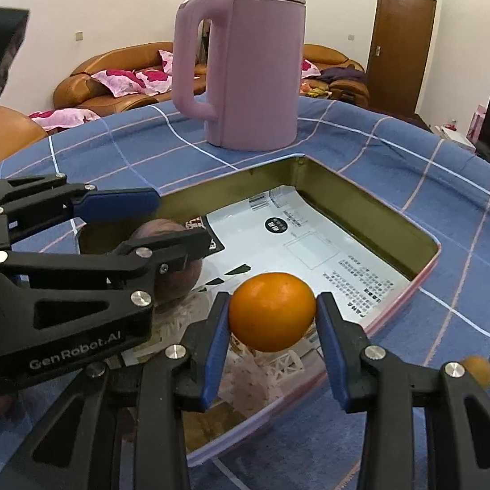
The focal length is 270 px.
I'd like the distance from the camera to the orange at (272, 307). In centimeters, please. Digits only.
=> 10.1
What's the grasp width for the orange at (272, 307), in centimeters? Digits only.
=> 3.3
